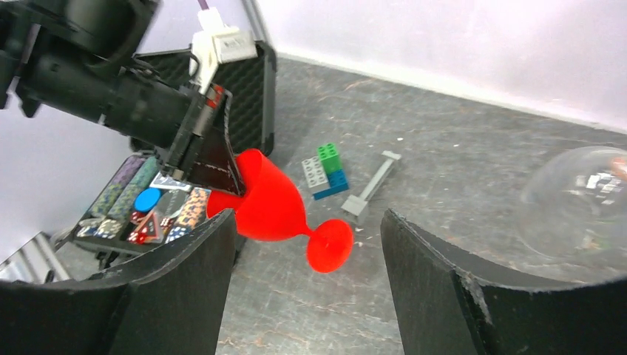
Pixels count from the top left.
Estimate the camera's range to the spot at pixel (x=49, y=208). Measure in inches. 26.6 in
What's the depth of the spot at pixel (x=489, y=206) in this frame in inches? 18.7 in
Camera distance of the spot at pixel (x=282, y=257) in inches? 19.9 in
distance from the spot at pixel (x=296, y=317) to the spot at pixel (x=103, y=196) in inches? 17.6 in
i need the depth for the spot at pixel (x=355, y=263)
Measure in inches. 18.5 in
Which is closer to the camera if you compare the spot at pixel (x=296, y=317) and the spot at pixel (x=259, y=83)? the spot at pixel (x=296, y=317)
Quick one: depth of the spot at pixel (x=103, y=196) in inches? 24.0 in
